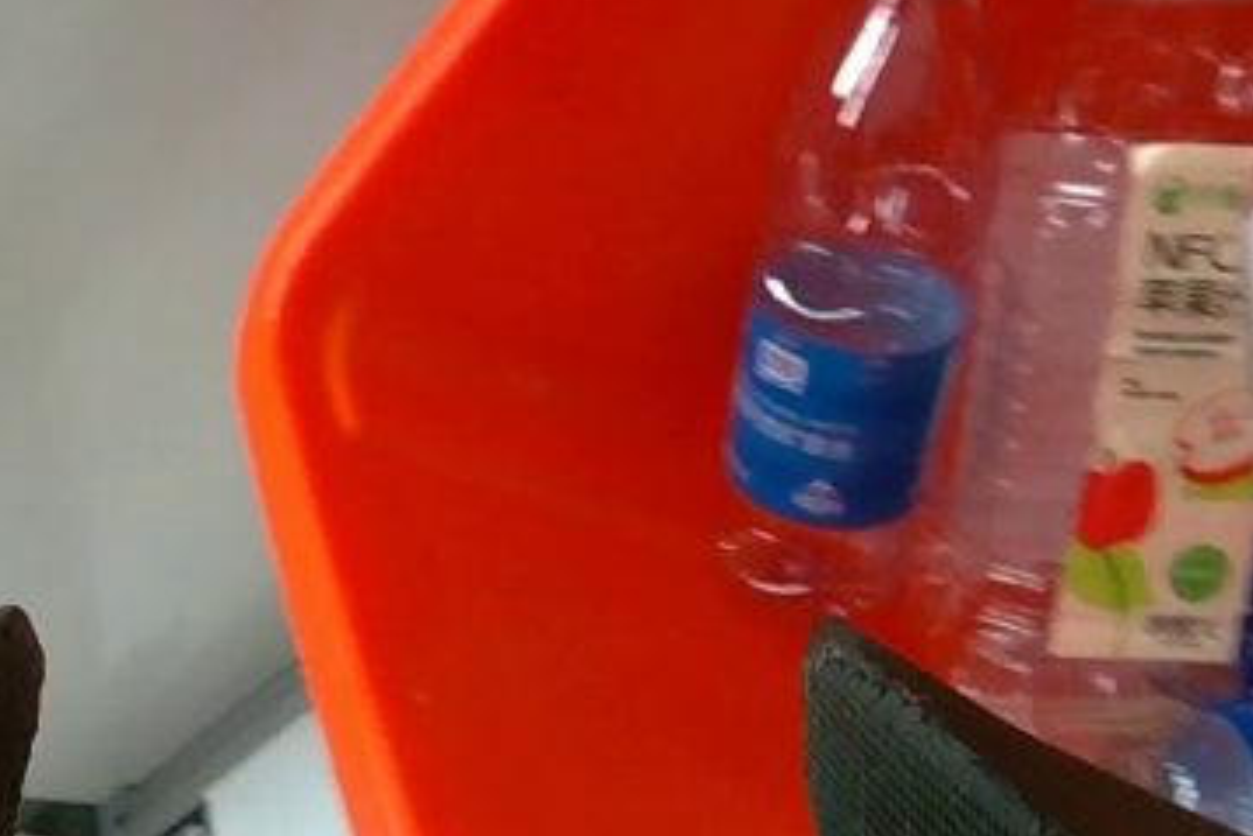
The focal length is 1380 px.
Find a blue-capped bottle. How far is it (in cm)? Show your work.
Pixel: (859, 316)
Endpoints: (771, 212), (973, 255)
Size in pixels = sqrt((973 - 771)^2 + (255 - 212)^2) = 207 px
Physical size: about 5.7 cm
Distance from the camera = focal length * physical size / size in pixels = 1380 * 5.7 / 207 = 38.0 cm
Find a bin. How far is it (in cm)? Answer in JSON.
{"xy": [491, 320], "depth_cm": 41.1}
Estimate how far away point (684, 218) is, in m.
0.406
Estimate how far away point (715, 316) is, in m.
0.434
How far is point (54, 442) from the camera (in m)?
0.750
